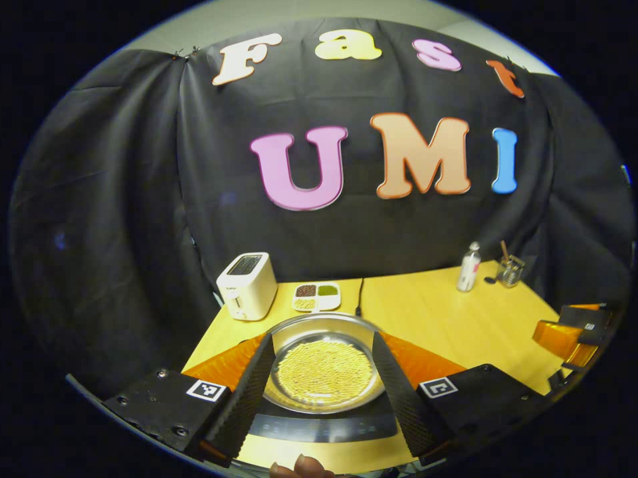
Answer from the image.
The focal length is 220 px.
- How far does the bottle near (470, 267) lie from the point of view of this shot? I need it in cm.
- 52.3 centimeters
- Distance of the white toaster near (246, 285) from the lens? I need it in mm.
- 513 millimeters
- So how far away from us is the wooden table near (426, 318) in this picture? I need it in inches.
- 19.8 inches
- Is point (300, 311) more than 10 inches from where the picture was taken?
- Yes
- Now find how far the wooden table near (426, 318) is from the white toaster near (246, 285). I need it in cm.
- 50.5 centimeters
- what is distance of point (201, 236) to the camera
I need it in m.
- 0.715 meters
